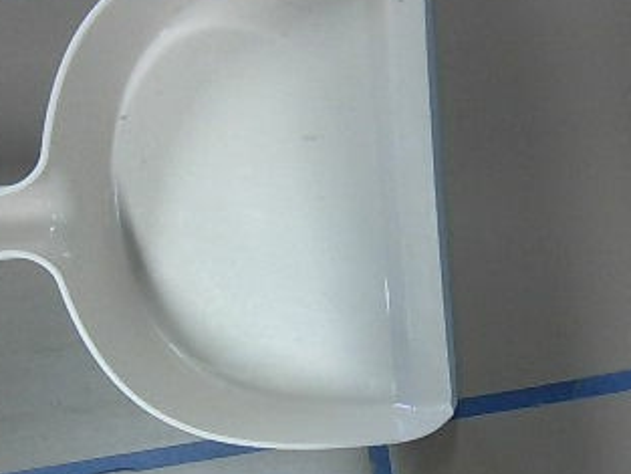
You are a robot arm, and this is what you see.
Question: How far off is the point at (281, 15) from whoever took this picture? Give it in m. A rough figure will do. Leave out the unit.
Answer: 0.45

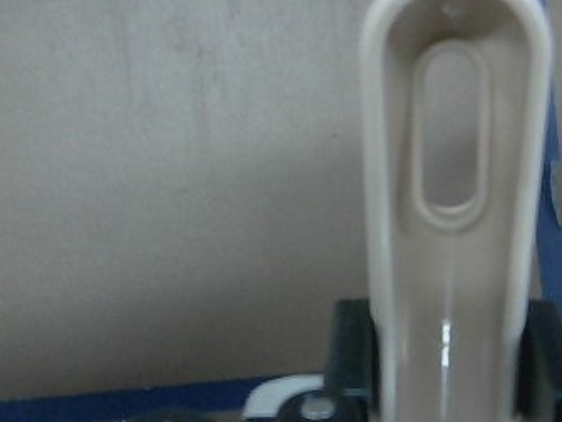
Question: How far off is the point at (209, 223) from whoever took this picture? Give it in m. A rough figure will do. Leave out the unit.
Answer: 0.26

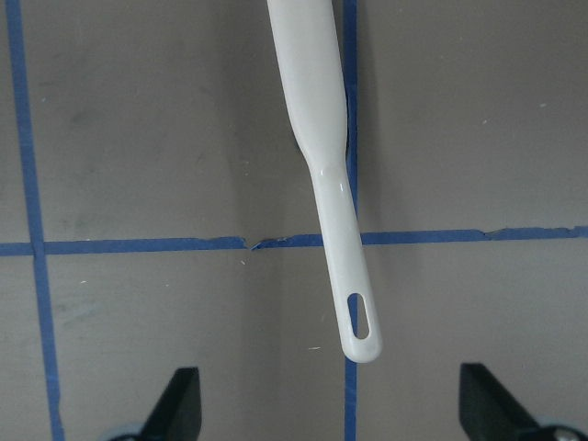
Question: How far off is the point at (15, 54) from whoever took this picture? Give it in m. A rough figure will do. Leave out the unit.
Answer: 0.30

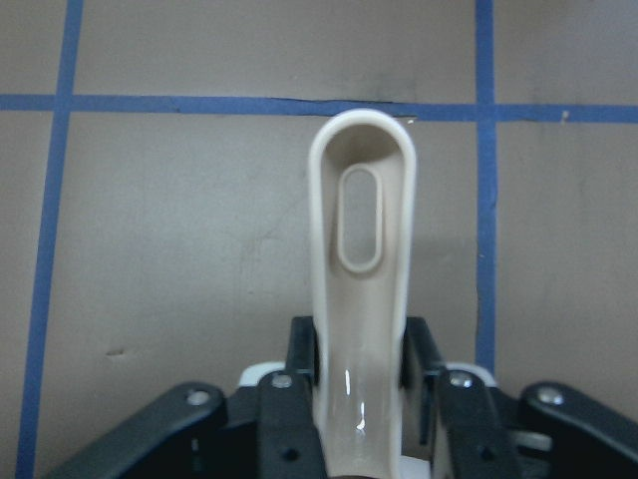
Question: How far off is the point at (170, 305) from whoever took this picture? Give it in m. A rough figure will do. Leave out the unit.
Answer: 0.25

